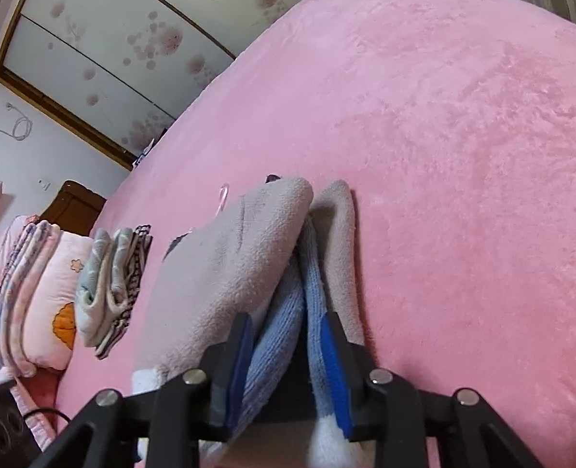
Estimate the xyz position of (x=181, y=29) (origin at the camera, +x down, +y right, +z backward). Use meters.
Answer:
(-1.422, -0.729, -1.583)

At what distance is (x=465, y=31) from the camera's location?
217 mm

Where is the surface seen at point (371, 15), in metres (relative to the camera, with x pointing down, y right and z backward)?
(-0.366, 0.140, -0.379)

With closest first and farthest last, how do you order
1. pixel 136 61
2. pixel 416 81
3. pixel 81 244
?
1. pixel 416 81
2. pixel 81 244
3. pixel 136 61

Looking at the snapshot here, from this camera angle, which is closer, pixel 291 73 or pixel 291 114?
pixel 291 114

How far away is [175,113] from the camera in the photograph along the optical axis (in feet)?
6.92

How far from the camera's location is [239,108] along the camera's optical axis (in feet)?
2.01

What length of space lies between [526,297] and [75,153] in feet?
9.10

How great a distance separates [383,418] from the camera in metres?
0.06

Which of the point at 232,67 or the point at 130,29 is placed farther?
the point at 130,29

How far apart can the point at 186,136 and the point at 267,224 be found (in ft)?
2.92

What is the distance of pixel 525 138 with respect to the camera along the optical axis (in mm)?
140

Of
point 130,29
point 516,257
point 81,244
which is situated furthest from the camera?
point 130,29

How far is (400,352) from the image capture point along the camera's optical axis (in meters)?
0.15

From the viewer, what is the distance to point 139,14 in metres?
1.42

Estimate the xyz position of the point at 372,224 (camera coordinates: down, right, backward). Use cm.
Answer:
(-0.7, 6.0, -20.3)

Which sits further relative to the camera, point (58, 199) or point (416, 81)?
point (58, 199)

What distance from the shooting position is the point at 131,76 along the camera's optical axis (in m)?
1.80

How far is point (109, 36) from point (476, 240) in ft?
8.01

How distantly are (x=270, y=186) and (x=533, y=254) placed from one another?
0.18 m

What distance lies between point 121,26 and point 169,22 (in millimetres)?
379

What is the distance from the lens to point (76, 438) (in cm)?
4.4

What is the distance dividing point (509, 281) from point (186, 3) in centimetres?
220.0
